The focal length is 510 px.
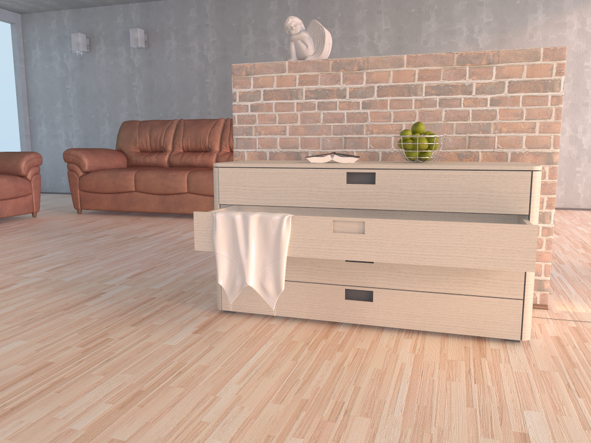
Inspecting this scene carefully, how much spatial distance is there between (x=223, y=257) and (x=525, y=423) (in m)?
1.04

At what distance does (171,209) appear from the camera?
4.78 m

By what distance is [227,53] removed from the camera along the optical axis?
624 cm

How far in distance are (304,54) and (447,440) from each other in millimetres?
1739

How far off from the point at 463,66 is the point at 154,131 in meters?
4.11

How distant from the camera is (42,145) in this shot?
7250 millimetres

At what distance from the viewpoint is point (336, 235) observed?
1.67 m

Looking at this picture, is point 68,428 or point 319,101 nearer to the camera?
point 68,428

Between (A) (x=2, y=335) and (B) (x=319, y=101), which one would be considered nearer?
(A) (x=2, y=335)

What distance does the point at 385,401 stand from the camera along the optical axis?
54.1 inches

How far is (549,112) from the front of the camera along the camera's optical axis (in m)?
2.03

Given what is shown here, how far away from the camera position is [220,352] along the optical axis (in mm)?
1698

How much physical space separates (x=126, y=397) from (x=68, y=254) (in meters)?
2.11

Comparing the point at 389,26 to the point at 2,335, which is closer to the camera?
the point at 2,335

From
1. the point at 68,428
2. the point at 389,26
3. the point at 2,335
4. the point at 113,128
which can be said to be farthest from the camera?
the point at 113,128

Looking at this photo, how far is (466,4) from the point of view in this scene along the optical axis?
5.37m

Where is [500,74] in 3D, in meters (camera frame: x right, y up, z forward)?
(0.82, 0.59, 2.06)

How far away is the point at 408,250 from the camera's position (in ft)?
5.27

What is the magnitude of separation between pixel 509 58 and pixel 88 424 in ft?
6.40

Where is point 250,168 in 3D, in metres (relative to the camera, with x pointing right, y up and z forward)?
(-0.17, 0.20, 1.95)

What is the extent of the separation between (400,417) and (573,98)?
4.99 metres

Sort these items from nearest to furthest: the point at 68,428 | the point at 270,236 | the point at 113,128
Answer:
1. the point at 68,428
2. the point at 270,236
3. the point at 113,128

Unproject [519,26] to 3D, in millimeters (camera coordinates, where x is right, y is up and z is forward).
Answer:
(2296, 2000, 5255)
